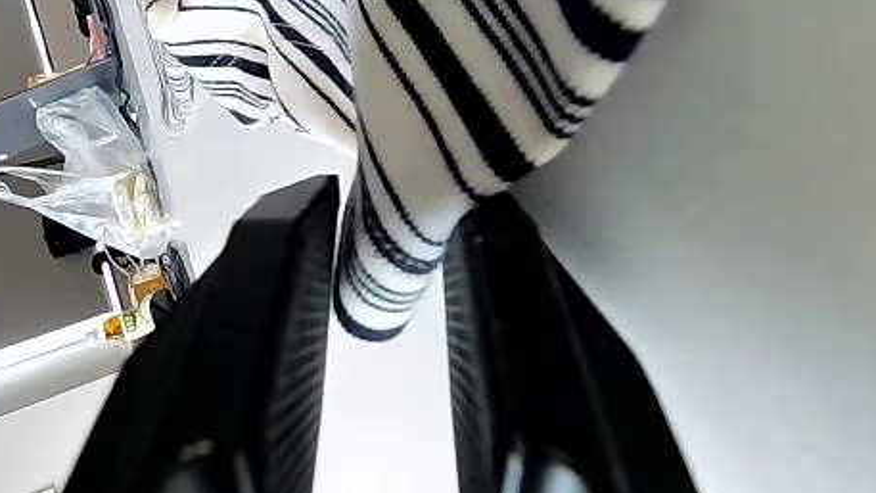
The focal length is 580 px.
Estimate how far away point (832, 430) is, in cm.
7.1
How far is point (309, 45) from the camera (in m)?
0.135
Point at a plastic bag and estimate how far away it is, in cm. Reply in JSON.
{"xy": [102, 192], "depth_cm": 86.6}
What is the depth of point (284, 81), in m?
0.151
